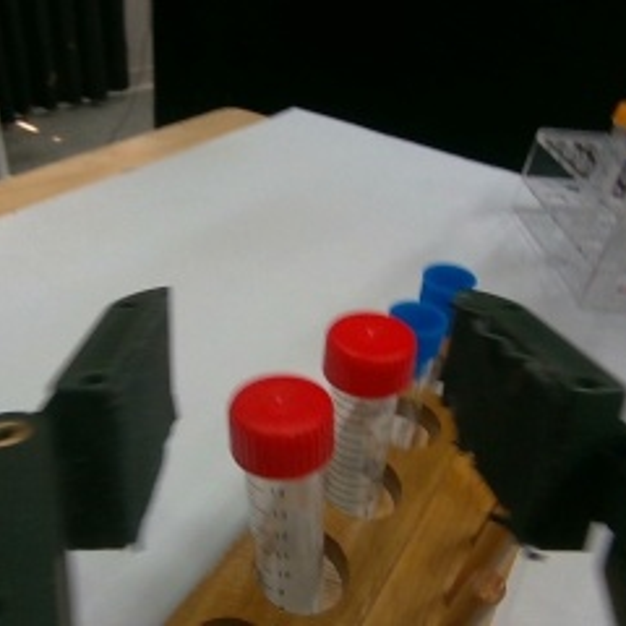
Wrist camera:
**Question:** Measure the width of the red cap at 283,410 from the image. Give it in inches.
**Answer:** The real width of the red cap at 283,410 is roughly 0.8 in.

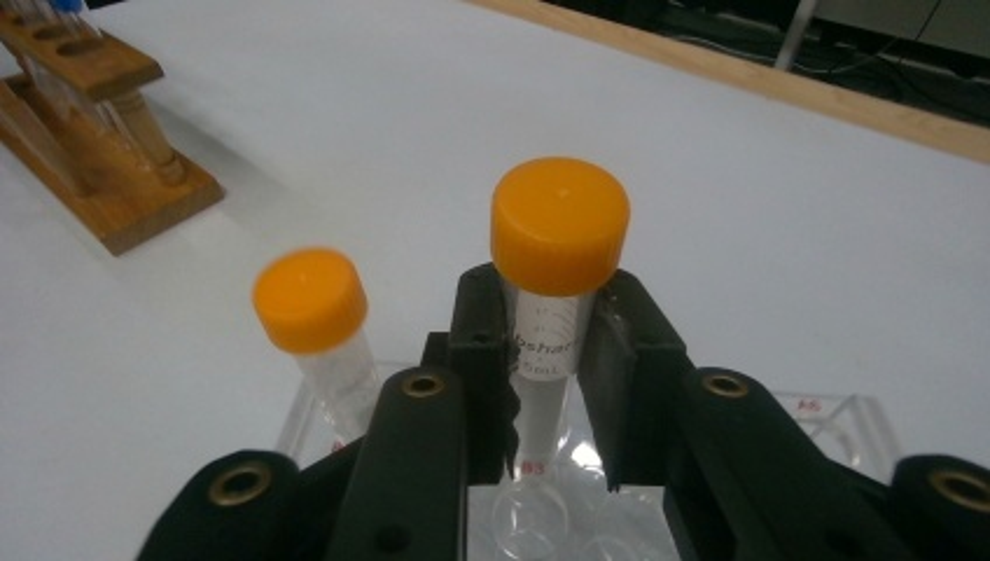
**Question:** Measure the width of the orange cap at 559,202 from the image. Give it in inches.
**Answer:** The real width of the orange cap at 559,202 is roughly 0.6 in.

